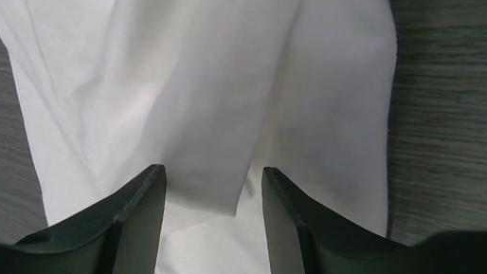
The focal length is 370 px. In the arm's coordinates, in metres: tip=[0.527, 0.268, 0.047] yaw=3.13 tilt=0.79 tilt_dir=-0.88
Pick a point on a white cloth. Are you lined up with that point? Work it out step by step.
White cloth: at (196, 37)
Where the gripper would land, going straight down: (218, 167)
Gap right in the picture ≈ -0.013 m
Gap up in the picture ≈ 0.052 m
Picture right, in the arm's axes = (cos(yaw), sin(yaw)) = (cos(3.13), sin(3.13)) = (-1.000, 0.012)
Picture up, in the arm's axes = (-sin(yaw), cos(yaw)) = (-0.012, -1.000)
Move = gap right × picture right + gap up × picture up = -0.013 × (-1.000, 0.012) + 0.052 × (-0.012, -1.000) = (0.012, -0.052) m
New position = tip + move = (0.527, 0.268) + (0.012, -0.052) = (0.539, 0.216) m
Distance to move = √(0.012² + (-0.052)²) = 0.053 m
Lined up (within 0.02 m)? 0.053 ≥ 0.02, so no
